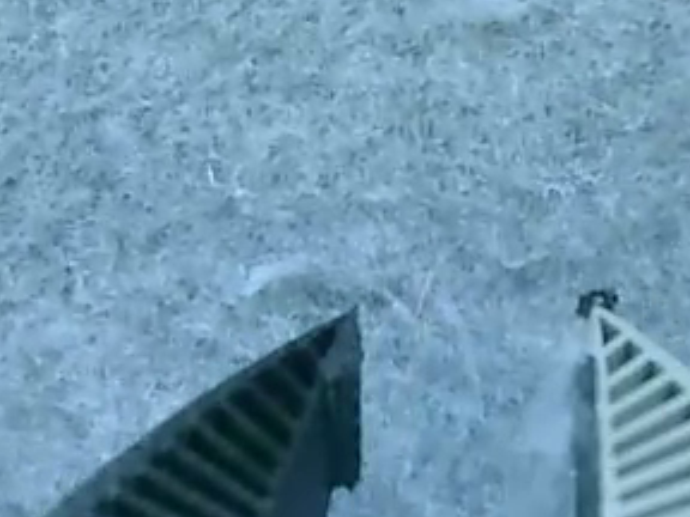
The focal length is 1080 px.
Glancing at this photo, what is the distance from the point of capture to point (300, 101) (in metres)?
0.172

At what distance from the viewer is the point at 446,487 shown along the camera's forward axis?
0.506 ft

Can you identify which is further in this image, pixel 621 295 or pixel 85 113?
pixel 85 113

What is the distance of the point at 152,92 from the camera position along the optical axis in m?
0.182

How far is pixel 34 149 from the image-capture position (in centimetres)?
18.8

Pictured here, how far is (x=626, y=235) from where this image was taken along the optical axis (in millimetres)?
151

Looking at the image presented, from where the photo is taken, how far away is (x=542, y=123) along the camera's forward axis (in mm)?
158

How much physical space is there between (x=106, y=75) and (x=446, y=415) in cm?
8.3

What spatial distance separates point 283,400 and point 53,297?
0.077m

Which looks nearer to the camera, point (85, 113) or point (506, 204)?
point (506, 204)

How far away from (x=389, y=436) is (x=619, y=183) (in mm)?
49

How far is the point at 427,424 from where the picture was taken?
15.7 centimetres

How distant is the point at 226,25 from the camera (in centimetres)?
17.9

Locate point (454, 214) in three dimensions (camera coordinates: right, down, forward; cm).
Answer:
(1.6, -0.7, 16.0)

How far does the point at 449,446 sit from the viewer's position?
155mm

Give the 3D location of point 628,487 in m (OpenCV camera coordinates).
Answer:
(0.027, 0.021, 0.103)

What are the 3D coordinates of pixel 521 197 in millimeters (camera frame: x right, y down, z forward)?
(26, -9, 157)

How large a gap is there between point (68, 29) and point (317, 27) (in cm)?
4.7

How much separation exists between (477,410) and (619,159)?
4.1 cm

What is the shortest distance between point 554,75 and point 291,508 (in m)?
0.081
